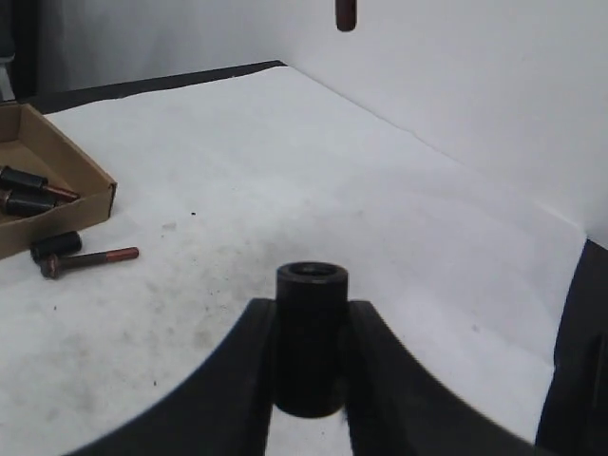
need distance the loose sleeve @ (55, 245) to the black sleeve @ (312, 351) ~13.2 inches
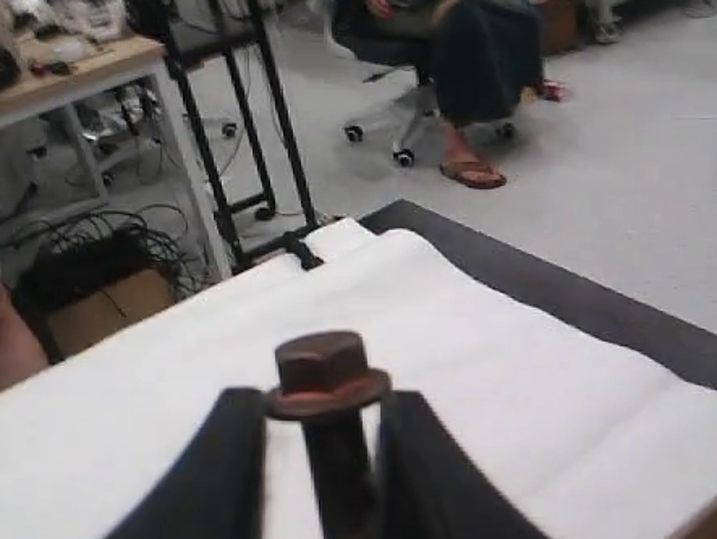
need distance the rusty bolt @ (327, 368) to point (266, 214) ~100.4 inches
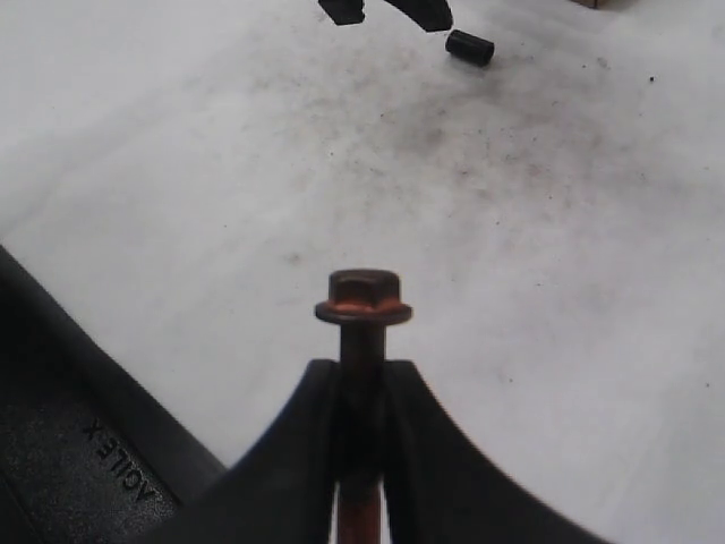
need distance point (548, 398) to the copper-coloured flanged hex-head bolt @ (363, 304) ~8.8 inches
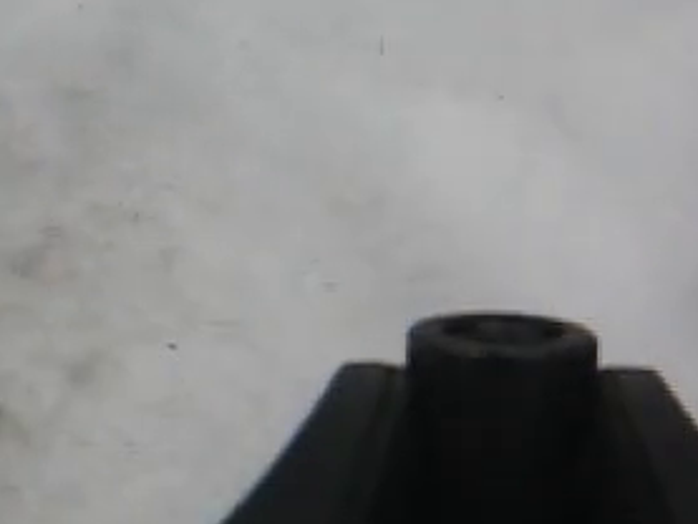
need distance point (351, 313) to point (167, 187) ~2.7 inches
